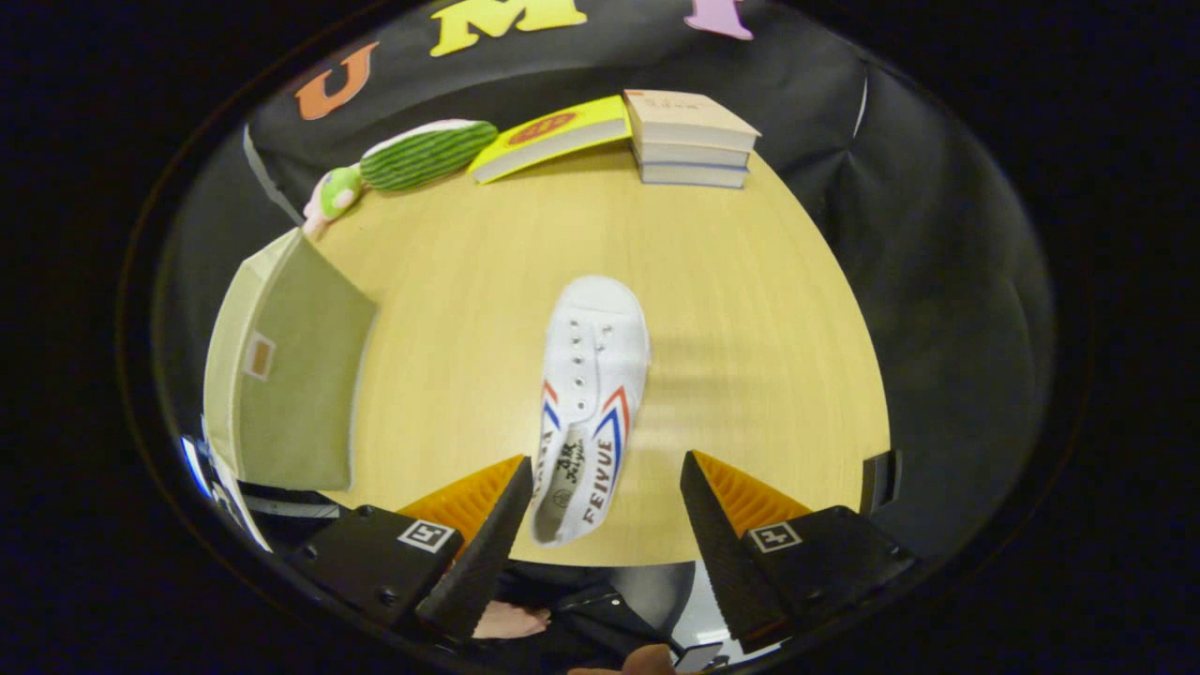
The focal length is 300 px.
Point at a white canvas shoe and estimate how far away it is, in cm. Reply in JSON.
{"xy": [589, 394], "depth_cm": 21.8}
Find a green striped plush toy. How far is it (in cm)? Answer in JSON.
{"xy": [412, 159], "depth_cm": 34.5}
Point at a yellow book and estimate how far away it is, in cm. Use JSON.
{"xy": [553, 136], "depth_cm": 33.9}
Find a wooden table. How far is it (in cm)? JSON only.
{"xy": [731, 309], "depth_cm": 29.9}
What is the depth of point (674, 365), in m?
0.269
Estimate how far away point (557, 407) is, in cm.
21.2
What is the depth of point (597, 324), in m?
0.241
